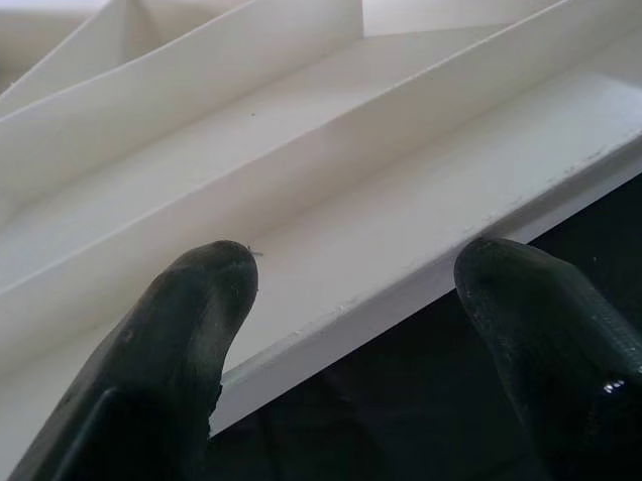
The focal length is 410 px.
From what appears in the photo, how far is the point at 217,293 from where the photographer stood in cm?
8.2

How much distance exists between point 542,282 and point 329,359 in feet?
0.190

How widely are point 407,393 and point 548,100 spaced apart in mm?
104

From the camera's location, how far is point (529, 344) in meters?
0.070

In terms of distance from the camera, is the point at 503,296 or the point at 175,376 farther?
the point at 503,296

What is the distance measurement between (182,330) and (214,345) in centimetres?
1.3

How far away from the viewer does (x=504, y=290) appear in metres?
0.082

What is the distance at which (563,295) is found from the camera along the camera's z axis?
0.217 ft

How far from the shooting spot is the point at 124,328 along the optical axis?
6.1 centimetres

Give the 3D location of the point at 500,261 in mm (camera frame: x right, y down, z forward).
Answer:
(39, 5, 89)

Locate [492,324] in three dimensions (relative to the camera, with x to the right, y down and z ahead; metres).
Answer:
(0.037, 0.018, 0.088)

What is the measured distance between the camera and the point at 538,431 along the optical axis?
0.069 m

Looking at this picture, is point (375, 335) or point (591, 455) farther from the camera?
point (375, 335)

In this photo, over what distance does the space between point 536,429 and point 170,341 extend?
0.202 ft

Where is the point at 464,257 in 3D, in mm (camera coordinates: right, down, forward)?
(36, 4, 103)

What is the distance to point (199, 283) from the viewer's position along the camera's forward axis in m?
0.073

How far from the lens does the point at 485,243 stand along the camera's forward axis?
0.102 metres

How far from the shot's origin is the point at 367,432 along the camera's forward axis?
0.118 meters

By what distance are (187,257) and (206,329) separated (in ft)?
0.067

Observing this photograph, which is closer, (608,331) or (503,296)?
(608,331)
